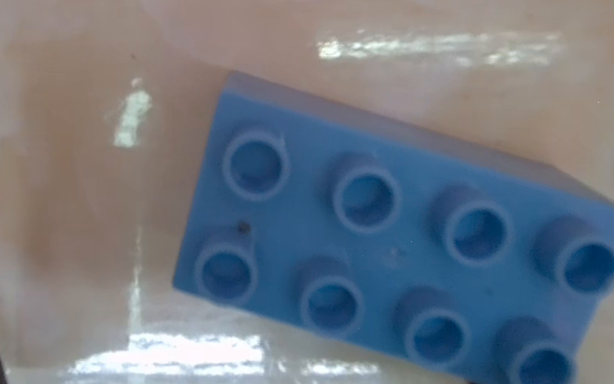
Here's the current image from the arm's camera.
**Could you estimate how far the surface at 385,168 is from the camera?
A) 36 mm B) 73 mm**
B

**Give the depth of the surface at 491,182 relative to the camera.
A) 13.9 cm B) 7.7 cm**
B

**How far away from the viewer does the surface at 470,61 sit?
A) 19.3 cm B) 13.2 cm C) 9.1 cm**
C

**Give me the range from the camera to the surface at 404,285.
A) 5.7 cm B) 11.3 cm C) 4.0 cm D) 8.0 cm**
D

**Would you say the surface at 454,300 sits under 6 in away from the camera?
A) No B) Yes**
B

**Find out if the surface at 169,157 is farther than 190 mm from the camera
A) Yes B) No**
B

